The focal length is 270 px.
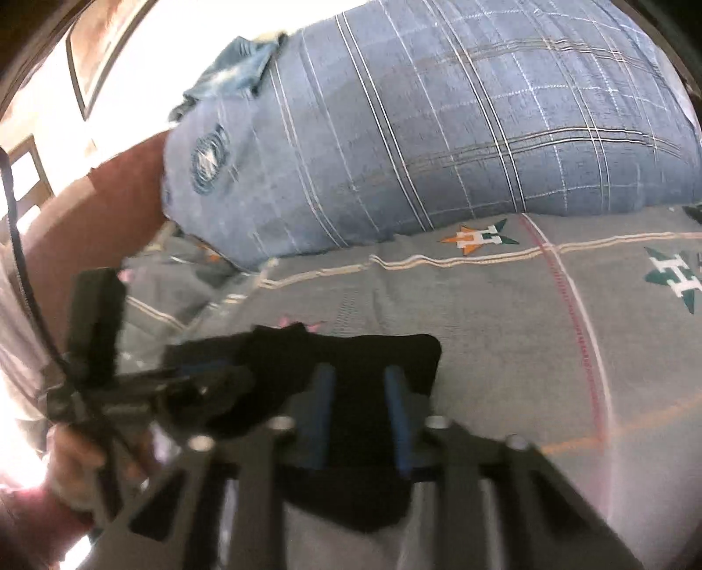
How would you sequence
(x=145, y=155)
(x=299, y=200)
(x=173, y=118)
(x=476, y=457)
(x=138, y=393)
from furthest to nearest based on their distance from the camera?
(x=145, y=155) > (x=173, y=118) > (x=299, y=200) > (x=138, y=393) > (x=476, y=457)

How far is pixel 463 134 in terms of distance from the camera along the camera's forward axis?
1.002ft

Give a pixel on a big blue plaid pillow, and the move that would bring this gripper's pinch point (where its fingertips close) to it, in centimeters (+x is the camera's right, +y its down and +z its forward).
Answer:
(438, 122), offset (11.6, -29.2, 18.2)

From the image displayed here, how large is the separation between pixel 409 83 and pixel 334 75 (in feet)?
0.415

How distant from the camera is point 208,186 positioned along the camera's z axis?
50.6 cm

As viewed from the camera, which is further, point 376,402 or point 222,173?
point 222,173

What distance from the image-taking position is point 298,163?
41.5cm

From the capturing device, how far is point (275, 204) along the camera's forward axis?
0.463m

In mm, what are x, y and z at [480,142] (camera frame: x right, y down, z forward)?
(173, -223, 302)

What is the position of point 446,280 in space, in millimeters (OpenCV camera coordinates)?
(92, -22, 265)

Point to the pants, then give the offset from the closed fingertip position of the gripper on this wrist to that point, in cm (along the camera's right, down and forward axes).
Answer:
[363,355], offset (0.4, 0.0, 5.3)

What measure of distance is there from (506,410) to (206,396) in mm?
191

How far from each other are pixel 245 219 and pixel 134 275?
33.3cm

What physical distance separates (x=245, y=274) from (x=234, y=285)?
1.51 inches

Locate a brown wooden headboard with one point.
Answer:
(88, 197)

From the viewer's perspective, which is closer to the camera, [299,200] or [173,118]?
[299,200]

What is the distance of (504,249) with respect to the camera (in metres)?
0.271

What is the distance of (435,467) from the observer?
0.065m

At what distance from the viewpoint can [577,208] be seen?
28.7cm

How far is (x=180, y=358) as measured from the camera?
0.319 meters
